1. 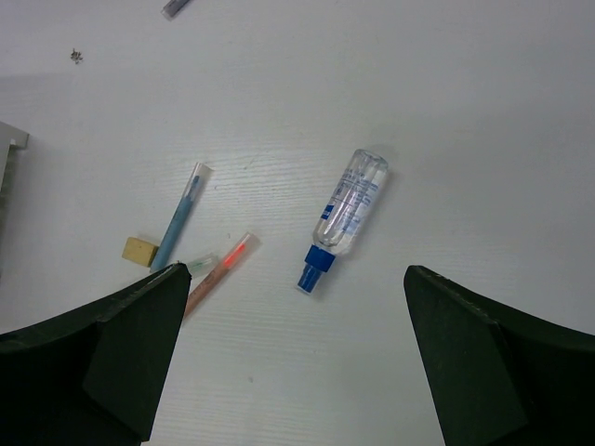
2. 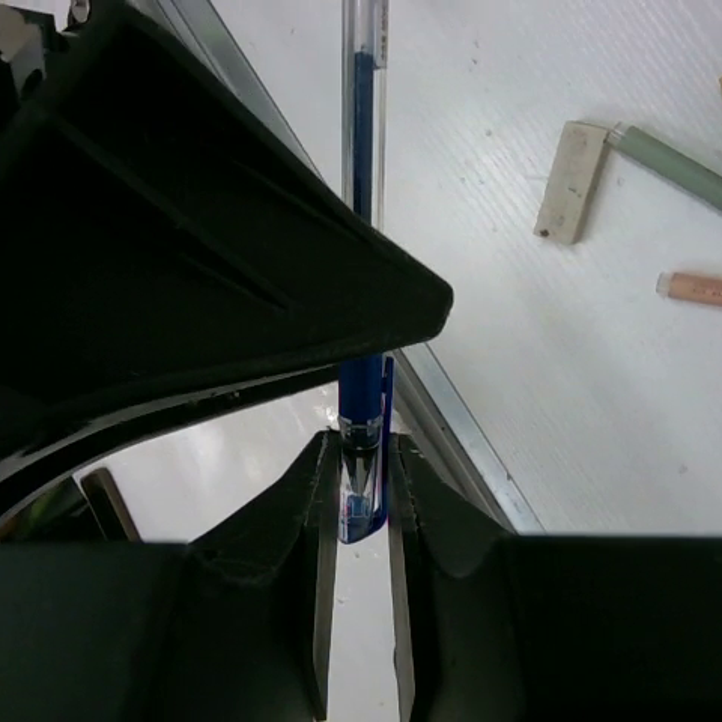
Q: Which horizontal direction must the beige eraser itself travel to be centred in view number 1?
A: right
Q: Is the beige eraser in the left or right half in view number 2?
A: right
